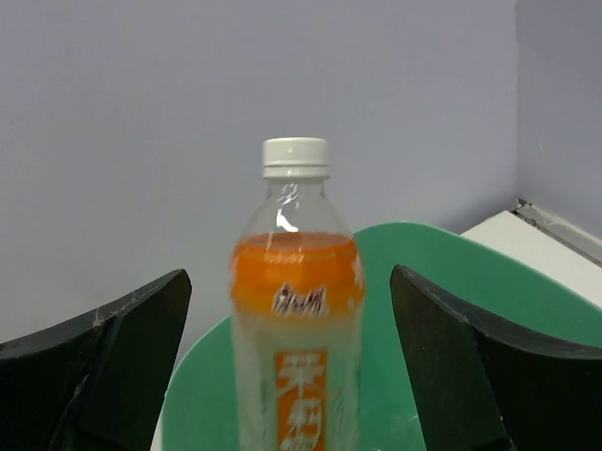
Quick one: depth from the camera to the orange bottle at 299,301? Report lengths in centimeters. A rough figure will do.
I'd say 15 cm.

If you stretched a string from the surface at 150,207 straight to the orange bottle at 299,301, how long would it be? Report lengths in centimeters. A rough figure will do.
Close to 34 cm.

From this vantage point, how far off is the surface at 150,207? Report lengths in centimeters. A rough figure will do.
I'd estimate 43 cm.

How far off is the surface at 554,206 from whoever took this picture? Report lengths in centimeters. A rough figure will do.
The camera is 55 cm from the surface at 554,206.

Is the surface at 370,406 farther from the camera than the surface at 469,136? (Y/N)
N.

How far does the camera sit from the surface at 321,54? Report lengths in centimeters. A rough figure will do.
41 cm from the camera.

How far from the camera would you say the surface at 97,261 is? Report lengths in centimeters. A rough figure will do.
Approximately 45 cm.

